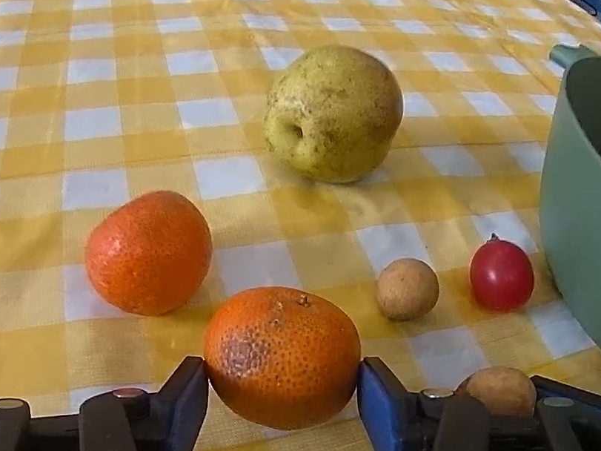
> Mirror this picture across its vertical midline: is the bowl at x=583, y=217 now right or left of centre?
left
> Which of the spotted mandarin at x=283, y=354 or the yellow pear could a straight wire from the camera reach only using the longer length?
the yellow pear
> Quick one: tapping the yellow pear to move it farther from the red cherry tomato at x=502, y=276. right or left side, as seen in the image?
right
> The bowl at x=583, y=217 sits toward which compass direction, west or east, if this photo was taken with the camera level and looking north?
east
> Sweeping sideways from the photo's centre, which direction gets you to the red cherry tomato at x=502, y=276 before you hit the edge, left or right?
right
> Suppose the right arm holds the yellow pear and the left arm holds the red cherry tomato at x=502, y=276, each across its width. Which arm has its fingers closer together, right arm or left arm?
left arm
